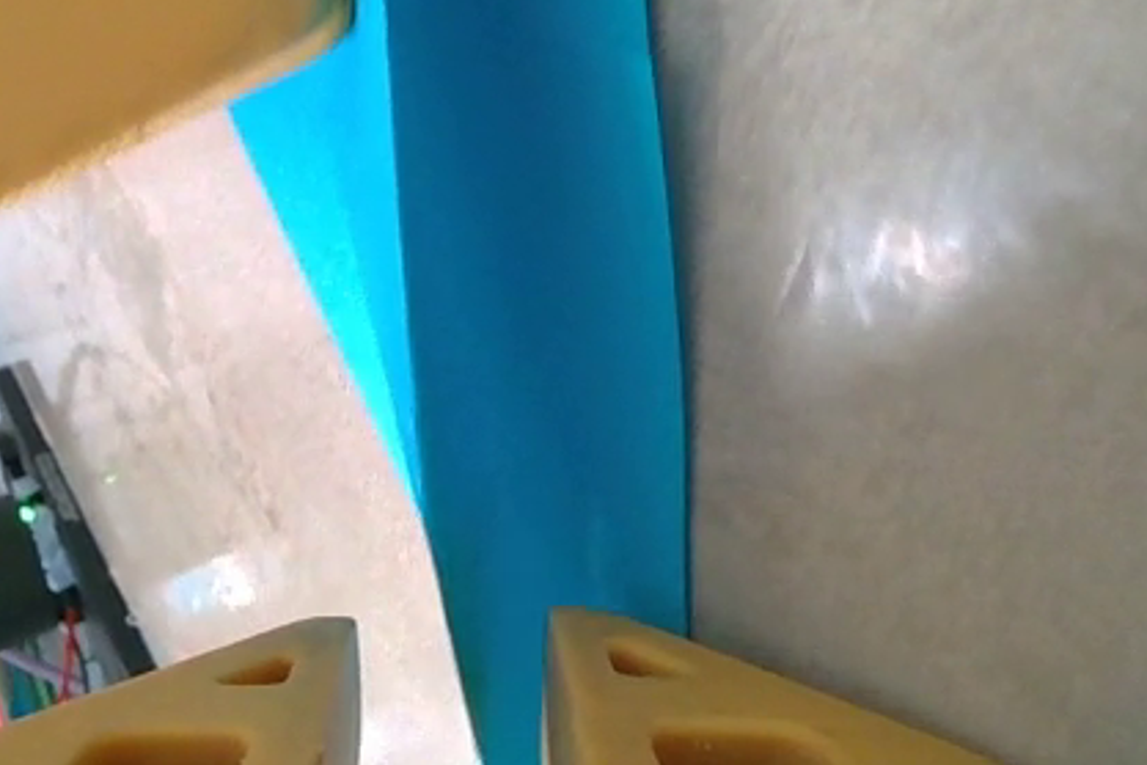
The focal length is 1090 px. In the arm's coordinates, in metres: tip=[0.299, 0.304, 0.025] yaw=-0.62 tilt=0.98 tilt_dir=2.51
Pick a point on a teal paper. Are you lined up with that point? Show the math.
Teal paper: pixel (463, 166)
Going straight down, the gripper lands at: (463, 655)
Gap right in the picture ~ 0.004 m
Gap up in the picture ~ 0.047 m
Picture right, in the arm's axes = (cos(yaw), sin(yaw)) = (cos(-0.62), sin(-0.62)) = (0.814, -0.581)
Picture up, in the arm's axes = (-sin(yaw), cos(yaw)) = (0.581, 0.814)
Move = gap right * picture right + gap up * picture up = 0.004 * (0.814, -0.581) + 0.047 * (0.581, 0.814) = (0.031, 0.036) m
Goal = tip + move = (0.299, 0.304) + (0.031, 0.036) = (0.330, 0.340) m
Length of the move = sqrt(0.031**2 + 0.036**2) = 0.048 m
Lined up (within 0.02 m)? 0.048 >= 0.02, so no
